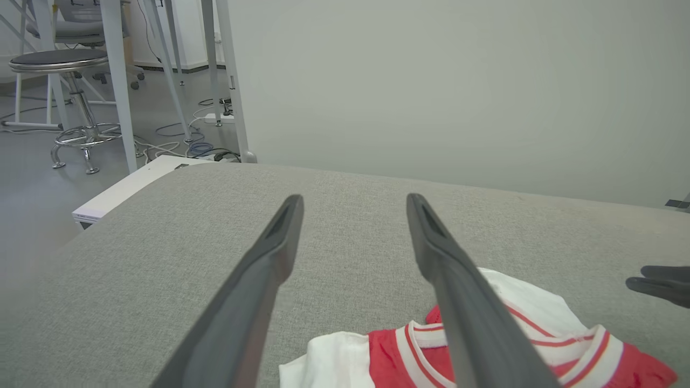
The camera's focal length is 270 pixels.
Please tell me the depth of the pale wall at (458,81) as seen from the camera.
From the viewpoint of this photo, the pale wall at (458,81) is 57.7 centimetres away.
Please tell me the depth of the spot at (211,203) as seen from the camera.
From the viewpoint of this photo, the spot at (211,203) is 37.9 centimetres away.
Please tell me the depth of the stool at (65,70) as seen from the camera.
From the viewpoint of this photo, the stool at (65,70) is 90.3 centimetres away.
Please tell me the depth of the spot at (161,348) as seen from the camera.
From the viewpoint of this photo, the spot at (161,348) is 21.1 centimetres away.
